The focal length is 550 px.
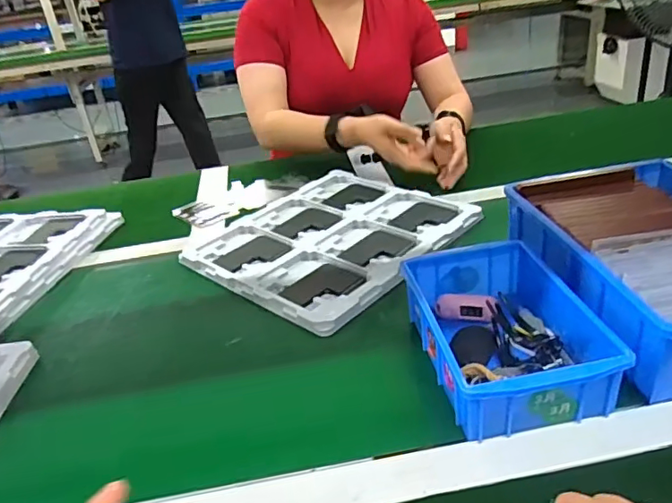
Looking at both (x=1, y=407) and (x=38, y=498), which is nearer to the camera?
(x=38, y=498)

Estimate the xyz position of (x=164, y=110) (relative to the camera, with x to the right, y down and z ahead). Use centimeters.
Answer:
(-77.5, -63.8, 246.4)

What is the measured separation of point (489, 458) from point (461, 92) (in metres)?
0.792

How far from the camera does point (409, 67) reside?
41.53 inches

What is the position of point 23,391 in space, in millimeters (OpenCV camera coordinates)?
(-305, 137, 532)

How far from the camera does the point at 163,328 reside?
0.604 metres

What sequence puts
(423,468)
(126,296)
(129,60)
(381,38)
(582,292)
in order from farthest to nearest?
(129,60) > (381,38) > (126,296) > (582,292) > (423,468)

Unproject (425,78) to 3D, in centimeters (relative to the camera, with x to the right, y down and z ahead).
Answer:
(17.7, -34.5, 108.5)

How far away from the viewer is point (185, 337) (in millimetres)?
587

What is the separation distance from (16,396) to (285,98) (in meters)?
0.677

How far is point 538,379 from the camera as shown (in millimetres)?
403

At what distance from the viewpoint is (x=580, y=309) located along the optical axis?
46.3 centimetres

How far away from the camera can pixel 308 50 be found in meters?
1.009

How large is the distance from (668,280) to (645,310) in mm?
69

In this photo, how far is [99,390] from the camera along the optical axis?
1.762 ft

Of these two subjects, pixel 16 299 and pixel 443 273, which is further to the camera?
pixel 16 299

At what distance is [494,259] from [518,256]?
24 millimetres

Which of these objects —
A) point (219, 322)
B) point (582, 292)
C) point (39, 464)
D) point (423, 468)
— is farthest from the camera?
point (219, 322)

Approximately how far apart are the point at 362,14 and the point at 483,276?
645 mm

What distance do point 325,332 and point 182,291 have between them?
20.0 centimetres

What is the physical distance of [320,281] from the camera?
2.108ft

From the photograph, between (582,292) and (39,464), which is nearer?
(39,464)

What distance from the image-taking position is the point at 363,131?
0.844m
